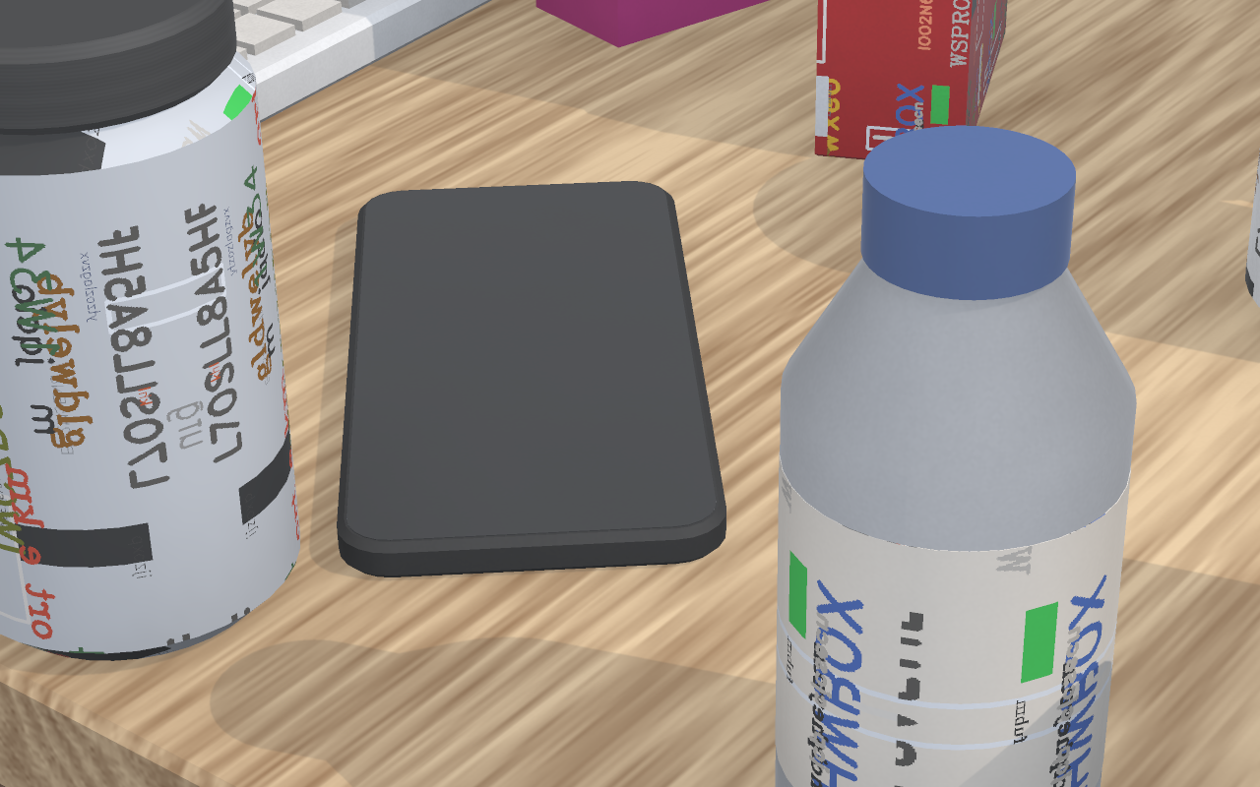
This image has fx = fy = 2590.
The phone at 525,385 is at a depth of 21.1 inches.
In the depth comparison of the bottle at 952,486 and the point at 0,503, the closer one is the bottle at 952,486.
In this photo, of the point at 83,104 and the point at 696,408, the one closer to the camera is the point at 83,104.
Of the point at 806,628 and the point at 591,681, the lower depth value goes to the point at 806,628.
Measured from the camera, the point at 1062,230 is 14.3 inches away.
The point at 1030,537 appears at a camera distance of 14.6 inches.
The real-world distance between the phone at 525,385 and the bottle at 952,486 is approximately 7.2 inches.
